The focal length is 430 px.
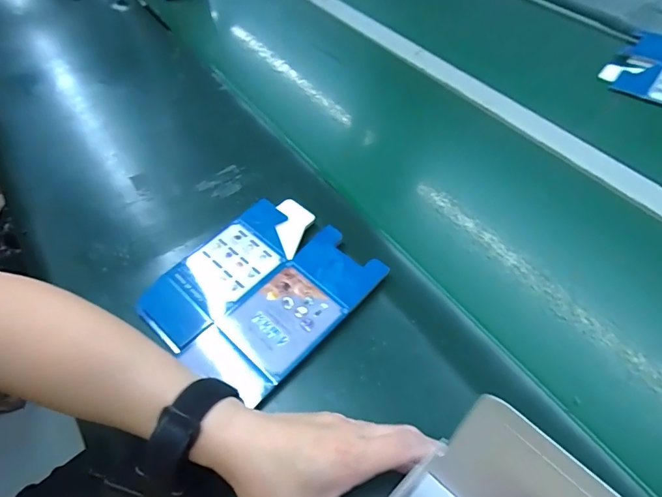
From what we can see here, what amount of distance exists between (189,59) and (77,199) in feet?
0.845

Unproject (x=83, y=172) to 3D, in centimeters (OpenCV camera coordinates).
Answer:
(-30.5, -9.3, 53.1)

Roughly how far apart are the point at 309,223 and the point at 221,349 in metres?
0.153

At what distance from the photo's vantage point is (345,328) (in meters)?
0.393

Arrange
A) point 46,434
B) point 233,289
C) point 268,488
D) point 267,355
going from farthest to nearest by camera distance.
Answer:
point 46,434, point 233,289, point 267,355, point 268,488

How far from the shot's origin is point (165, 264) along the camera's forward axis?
0.429 m

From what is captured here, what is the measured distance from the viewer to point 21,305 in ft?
0.928

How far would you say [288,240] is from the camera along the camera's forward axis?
1.438 ft

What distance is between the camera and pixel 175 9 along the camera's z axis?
821mm

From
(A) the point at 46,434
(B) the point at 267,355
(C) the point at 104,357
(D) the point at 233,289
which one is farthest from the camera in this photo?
(A) the point at 46,434

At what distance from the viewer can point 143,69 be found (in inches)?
25.12

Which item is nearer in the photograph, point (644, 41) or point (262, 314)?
point (262, 314)

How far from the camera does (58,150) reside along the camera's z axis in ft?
1.842

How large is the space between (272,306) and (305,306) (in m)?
0.031

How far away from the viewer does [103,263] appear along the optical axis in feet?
1.426

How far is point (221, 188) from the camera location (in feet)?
1.638

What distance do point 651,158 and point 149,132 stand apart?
0.664 metres

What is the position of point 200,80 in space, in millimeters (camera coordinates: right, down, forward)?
(-184, -237, 609)

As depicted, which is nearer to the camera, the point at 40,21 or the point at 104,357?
the point at 104,357

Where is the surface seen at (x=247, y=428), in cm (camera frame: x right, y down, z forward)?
(-4.9, 10.7, 25.6)

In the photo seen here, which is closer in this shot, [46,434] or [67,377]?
[67,377]

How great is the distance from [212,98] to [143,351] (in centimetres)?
42.9
